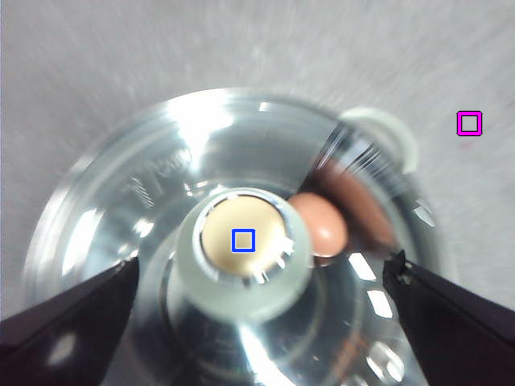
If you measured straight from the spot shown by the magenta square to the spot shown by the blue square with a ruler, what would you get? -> 15.0 inches.
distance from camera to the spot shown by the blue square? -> 6.8 inches.
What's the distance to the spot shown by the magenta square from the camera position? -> 17.2 inches.
